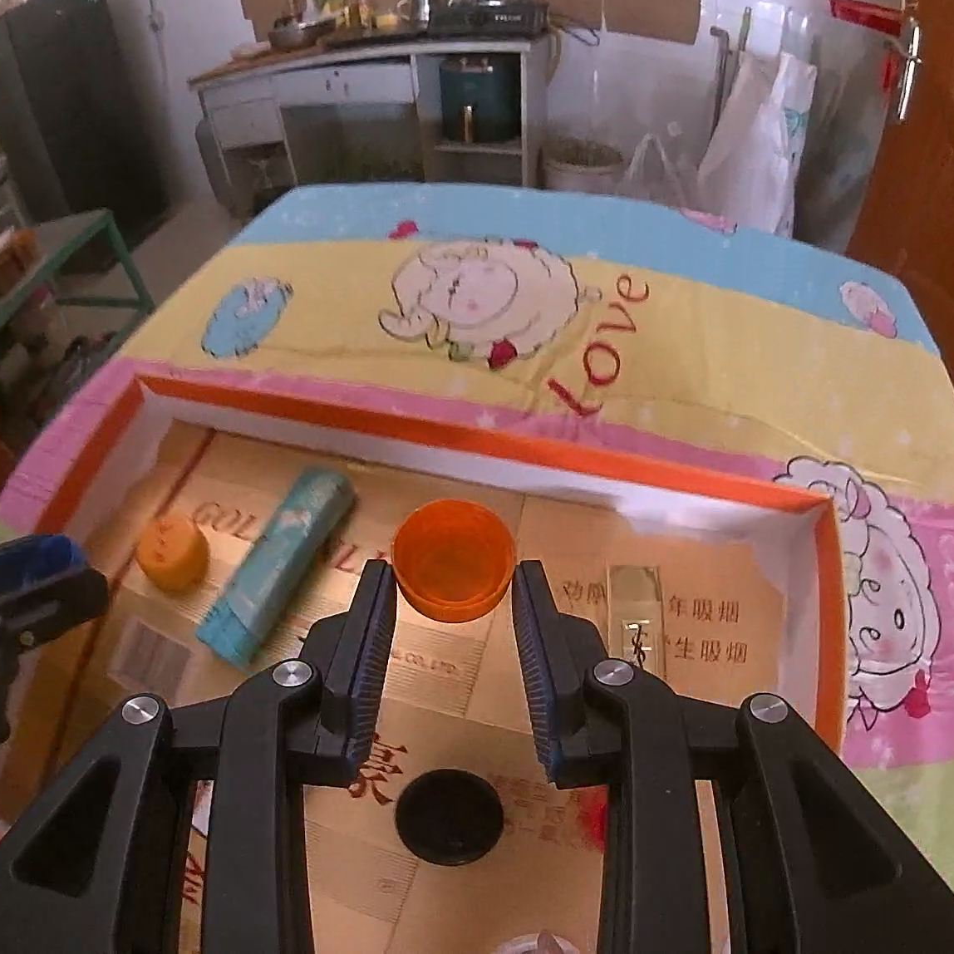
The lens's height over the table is 0.17m.
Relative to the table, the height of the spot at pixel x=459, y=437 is 0.03m.
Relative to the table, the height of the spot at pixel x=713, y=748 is 0.09m.
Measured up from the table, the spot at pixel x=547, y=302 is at 0.00m.
